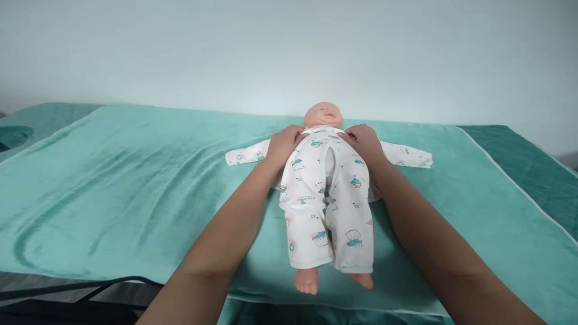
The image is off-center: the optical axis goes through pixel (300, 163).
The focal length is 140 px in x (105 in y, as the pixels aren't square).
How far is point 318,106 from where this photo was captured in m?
0.384

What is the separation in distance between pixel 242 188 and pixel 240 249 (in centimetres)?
13.0

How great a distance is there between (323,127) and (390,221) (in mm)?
294

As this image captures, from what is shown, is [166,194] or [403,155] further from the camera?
[403,155]

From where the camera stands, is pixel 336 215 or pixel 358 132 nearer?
pixel 336 215

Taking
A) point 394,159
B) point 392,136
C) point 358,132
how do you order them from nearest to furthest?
point 358,132 → point 394,159 → point 392,136

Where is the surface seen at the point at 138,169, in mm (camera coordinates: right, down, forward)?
(-431, 21, 374)

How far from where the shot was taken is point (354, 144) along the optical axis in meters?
0.307

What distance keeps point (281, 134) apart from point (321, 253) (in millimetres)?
296

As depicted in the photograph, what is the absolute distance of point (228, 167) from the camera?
1.238ft

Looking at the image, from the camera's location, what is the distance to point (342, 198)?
238 mm

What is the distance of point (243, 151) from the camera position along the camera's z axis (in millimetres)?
361

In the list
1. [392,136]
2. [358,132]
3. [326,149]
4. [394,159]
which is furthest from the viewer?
[392,136]

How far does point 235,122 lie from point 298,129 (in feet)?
0.949

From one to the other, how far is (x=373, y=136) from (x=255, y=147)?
0.928 feet

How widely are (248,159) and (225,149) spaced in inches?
4.09

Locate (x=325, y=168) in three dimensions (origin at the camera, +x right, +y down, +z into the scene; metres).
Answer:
(0.048, 0.012, 0.265)

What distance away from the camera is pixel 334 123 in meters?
0.357

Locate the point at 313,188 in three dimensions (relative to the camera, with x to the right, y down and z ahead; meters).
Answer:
(0.023, 0.060, 0.246)

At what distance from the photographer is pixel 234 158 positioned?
362 mm

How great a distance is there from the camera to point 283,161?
0.955 feet

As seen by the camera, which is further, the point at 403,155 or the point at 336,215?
the point at 403,155

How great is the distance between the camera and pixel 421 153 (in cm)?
38.5
